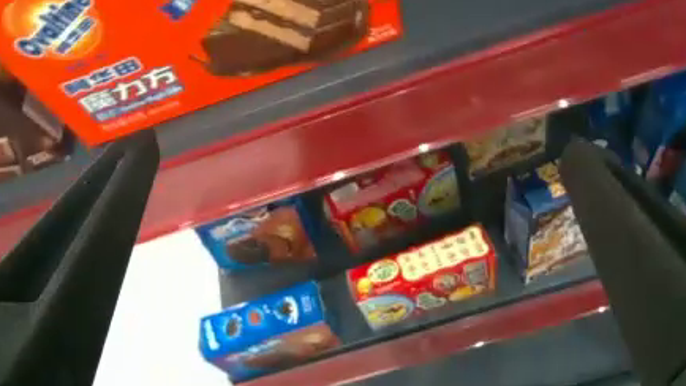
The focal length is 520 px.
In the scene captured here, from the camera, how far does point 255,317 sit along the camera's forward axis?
55.5cm

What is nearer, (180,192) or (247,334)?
(180,192)

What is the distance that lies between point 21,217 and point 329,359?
1.342ft

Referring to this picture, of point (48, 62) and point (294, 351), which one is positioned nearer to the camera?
point (48, 62)

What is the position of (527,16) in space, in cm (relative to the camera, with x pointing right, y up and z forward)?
(8.6, 8.3, 24.4)

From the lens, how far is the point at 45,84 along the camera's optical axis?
0.23 m

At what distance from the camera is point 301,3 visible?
0.742 ft

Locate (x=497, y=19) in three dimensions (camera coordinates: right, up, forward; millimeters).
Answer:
(73, 82, 247)

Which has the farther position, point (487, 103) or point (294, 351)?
point (294, 351)

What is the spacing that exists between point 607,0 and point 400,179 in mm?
358

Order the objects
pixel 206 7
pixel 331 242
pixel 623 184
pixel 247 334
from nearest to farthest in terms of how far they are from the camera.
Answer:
pixel 623 184 < pixel 206 7 < pixel 247 334 < pixel 331 242

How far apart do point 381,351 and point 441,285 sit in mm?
112

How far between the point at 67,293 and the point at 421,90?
0.642 ft

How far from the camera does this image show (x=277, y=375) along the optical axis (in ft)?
1.98

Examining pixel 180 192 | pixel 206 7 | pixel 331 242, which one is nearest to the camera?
pixel 206 7

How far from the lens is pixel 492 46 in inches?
9.56

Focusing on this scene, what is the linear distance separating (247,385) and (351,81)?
46.8 centimetres

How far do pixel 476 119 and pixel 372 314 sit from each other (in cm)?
35.4

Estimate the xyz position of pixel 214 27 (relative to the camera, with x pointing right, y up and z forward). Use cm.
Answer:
(-5.7, 7.4, 22.6)

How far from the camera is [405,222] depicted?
639 mm

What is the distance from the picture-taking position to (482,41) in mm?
244

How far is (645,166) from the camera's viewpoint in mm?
591

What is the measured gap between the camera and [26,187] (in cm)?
26.7
